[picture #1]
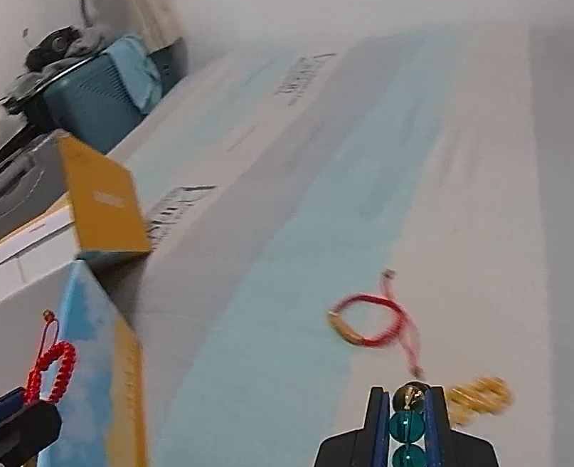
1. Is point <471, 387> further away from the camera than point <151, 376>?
no
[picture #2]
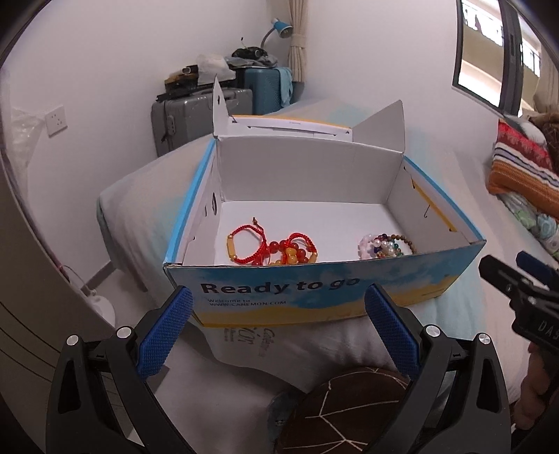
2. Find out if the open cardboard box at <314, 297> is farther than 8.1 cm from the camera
yes
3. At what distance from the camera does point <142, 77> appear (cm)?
60.4 cm
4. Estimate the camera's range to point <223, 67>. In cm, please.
75.2 cm
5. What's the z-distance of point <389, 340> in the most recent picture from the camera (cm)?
7.6 cm
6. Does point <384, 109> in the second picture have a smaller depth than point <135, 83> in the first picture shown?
yes
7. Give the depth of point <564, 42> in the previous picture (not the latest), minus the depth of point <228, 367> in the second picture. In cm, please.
20.2 cm
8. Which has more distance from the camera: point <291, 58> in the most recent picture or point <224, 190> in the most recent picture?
point <291, 58> in the most recent picture
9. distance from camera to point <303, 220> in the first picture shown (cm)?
53.0 cm
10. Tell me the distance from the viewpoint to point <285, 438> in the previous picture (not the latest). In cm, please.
29.3 cm
